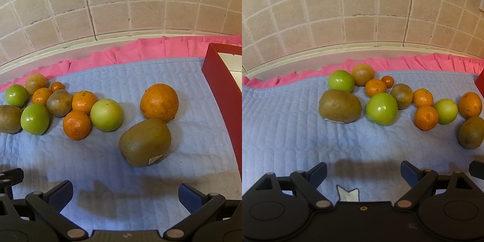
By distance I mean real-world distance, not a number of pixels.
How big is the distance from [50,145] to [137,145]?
5.33 inches

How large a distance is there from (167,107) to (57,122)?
172 mm

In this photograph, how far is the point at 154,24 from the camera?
0.319 meters

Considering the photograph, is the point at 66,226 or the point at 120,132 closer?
the point at 66,226

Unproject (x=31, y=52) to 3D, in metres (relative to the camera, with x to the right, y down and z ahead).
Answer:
(-0.214, -0.168, 0.339)

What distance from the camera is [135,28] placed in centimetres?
32.6

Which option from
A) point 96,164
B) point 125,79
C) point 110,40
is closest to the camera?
point 96,164

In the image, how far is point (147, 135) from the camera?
0.185m

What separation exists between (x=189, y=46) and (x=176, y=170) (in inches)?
10.20

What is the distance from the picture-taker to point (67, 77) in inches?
12.28

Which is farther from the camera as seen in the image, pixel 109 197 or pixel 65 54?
pixel 65 54

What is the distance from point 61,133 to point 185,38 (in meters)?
0.314

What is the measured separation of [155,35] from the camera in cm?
33.5

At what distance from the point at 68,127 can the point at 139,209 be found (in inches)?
5.60

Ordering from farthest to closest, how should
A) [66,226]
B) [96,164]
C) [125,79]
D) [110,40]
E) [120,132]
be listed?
[110,40] > [125,79] > [120,132] > [96,164] > [66,226]

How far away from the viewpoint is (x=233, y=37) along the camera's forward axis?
1.008ft

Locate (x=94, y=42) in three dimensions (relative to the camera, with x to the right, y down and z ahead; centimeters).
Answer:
(-6.0, -17.6, 34.3)

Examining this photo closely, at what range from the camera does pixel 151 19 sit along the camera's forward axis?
0.308 meters

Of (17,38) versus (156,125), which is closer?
(156,125)

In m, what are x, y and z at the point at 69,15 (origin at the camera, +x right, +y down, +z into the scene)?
(-0.103, -0.216, 0.282)

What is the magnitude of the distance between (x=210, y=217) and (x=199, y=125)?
0.195 m

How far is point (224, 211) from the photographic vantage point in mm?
68

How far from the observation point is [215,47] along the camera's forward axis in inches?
9.66
